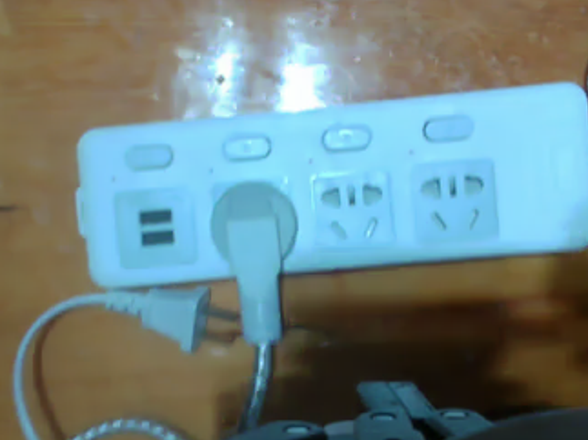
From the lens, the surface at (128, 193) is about 0.348 m away.
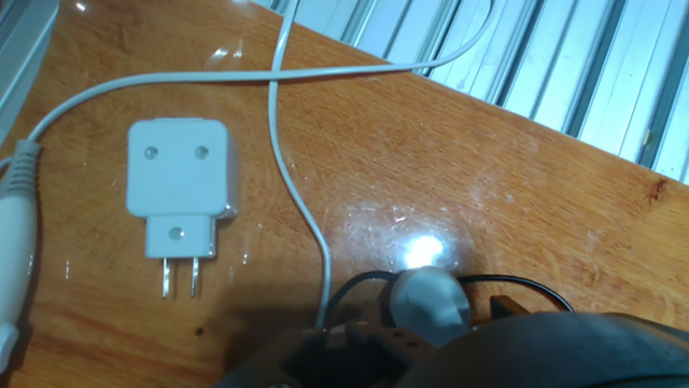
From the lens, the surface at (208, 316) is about 0.251 m away.
